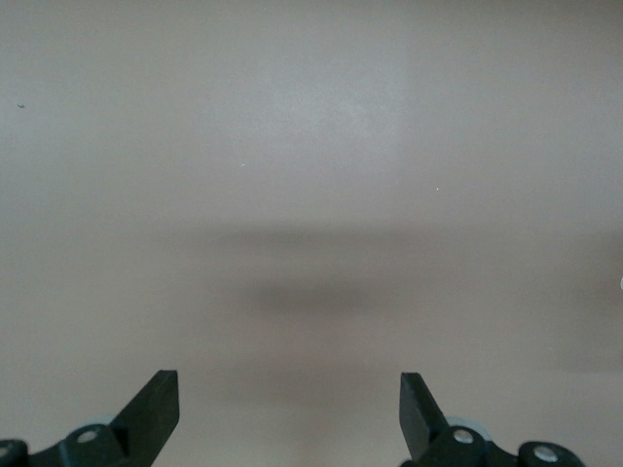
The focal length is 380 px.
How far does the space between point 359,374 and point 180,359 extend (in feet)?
0.914

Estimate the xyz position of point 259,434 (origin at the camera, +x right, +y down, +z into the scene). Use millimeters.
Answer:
(-89, 318, 606)

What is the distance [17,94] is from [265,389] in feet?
1.804

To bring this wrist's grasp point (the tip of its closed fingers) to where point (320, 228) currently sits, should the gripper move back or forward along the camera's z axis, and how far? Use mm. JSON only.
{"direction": "forward", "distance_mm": 377}

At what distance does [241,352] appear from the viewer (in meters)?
0.579

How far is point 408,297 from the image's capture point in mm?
559

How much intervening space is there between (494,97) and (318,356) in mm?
446

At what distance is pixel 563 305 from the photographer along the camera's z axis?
558mm

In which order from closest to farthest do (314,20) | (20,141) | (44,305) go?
(314,20), (20,141), (44,305)

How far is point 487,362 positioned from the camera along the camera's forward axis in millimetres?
577

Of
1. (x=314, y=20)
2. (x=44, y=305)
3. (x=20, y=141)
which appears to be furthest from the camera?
(x=44, y=305)

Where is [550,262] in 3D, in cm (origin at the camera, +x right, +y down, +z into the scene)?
(34.4, 3.6, 54.6)

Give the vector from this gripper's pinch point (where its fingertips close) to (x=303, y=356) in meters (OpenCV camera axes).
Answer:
(-0.007, 0.120, 0.415)

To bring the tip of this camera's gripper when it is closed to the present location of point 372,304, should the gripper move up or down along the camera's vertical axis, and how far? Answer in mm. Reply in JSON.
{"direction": "down", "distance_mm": 36}

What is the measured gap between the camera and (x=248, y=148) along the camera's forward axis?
0.521 m

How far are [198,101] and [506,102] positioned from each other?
0.417m

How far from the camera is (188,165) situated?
527mm

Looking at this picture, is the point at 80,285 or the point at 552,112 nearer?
the point at 552,112

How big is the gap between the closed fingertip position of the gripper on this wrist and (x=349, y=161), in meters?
0.400

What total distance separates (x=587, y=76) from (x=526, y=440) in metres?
0.551

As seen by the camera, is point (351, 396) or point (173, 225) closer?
point (173, 225)

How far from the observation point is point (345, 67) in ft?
1.639

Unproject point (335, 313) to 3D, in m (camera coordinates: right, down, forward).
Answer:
(0.031, 0.114, 0.565)

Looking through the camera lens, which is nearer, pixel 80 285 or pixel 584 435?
pixel 80 285

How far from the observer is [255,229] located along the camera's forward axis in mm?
542

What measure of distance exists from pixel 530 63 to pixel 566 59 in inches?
1.85

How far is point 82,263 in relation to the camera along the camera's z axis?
1.822 ft
